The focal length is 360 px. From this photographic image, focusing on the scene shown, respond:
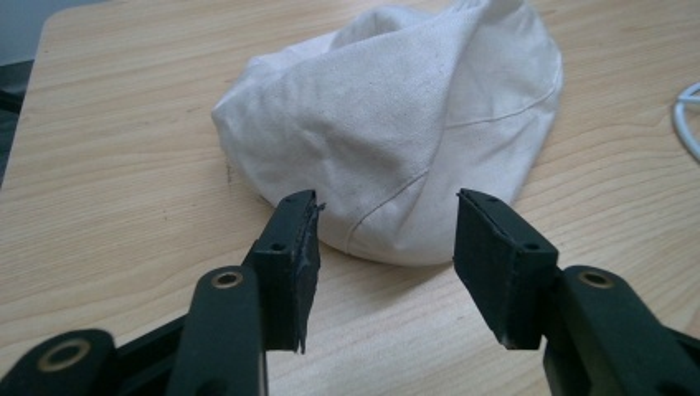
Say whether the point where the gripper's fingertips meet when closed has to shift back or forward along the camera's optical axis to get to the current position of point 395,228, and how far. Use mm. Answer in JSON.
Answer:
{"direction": "forward", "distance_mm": 46}

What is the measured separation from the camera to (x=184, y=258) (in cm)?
20.6

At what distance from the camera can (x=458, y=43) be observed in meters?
0.158

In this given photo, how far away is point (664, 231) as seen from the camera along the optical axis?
21.1 centimetres

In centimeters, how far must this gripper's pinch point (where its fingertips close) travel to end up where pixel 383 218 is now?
4.4

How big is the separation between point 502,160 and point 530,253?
15.8 centimetres

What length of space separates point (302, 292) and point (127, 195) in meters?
0.204

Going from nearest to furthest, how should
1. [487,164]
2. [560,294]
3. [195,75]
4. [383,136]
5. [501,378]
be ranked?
[560,294] → [383,136] → [501,378] → [487,164] → [195,75]

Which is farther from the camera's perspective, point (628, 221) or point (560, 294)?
point (628, 221)

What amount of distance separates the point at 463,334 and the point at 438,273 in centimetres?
3.4

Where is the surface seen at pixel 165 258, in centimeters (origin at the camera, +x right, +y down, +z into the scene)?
(-10.6, 3.5, 20.6)

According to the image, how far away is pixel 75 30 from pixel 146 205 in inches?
9.69

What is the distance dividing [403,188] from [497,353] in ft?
0.319

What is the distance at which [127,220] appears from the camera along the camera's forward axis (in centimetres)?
22.1

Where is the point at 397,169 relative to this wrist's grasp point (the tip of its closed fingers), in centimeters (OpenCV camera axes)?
(1.0, -1.8, 3.6)

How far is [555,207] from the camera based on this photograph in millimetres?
221

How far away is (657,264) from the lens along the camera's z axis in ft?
0.652

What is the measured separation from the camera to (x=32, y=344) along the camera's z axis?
180 millimetres

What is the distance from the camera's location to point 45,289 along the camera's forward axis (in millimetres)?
196

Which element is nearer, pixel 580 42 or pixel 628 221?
pixel 628 221

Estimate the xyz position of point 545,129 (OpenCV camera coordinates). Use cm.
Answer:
(13.1, -4.5, 23.6)

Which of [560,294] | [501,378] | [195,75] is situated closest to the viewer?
[560,294]

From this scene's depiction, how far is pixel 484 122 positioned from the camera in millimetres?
208

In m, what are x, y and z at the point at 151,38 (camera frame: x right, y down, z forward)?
(-0.186, -0.150, 0.335)

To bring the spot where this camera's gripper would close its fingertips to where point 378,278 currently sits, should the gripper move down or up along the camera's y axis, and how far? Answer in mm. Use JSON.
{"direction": "down", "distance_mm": 38}

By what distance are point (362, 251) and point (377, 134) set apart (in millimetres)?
62

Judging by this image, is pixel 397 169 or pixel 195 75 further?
pixel 195 75
